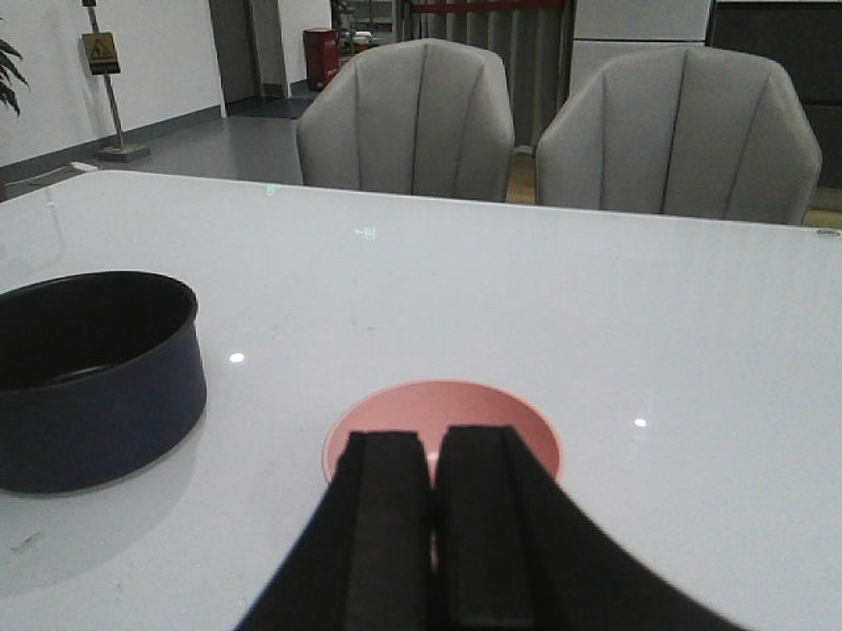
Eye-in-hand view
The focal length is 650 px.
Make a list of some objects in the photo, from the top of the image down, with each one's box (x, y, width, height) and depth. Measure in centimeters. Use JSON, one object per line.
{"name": "gray upholstered chair", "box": [297, 39, 216, 162], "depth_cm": 143.0}
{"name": "gray upholstered chair", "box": [535, 46, 286, 179], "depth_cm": 123.8}
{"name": "black pot", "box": [0, 271, 207, 221], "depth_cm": 38.9}
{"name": "pink bowl", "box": [322, 380, 240, 100], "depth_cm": 42.5}

